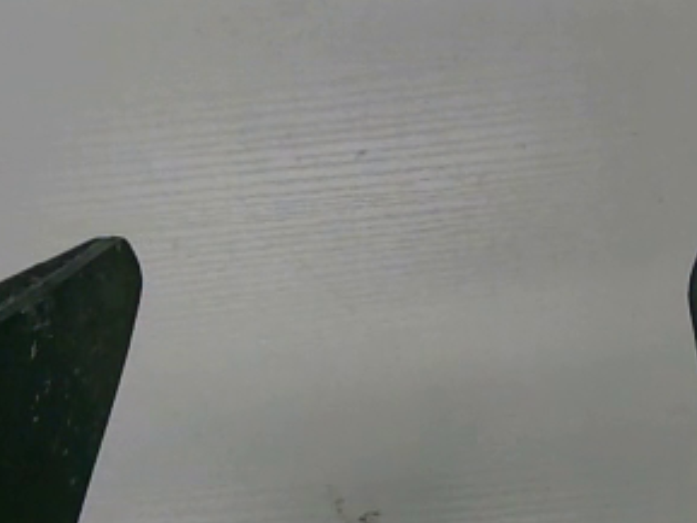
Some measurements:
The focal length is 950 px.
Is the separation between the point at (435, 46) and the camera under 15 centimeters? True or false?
false
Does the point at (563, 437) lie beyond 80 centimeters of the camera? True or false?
false
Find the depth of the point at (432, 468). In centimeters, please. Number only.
34.1
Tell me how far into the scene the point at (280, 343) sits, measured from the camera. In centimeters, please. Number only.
34.6
